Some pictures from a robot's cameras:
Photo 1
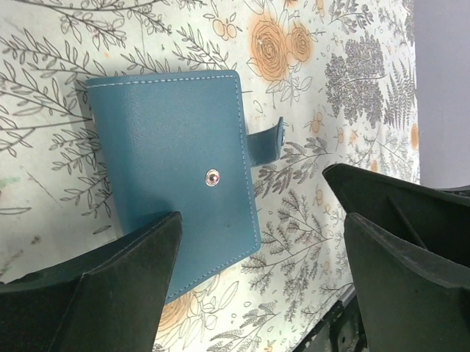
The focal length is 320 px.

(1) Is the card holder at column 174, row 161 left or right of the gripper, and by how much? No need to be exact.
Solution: 4 cm to the left
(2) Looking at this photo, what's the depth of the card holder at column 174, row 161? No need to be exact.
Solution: 14 cm
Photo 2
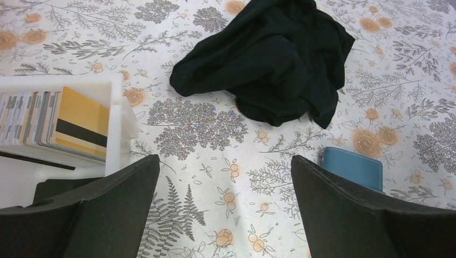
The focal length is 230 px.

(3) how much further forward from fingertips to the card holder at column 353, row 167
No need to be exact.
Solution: 7 cm
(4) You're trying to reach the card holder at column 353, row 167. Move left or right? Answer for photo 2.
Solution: Right
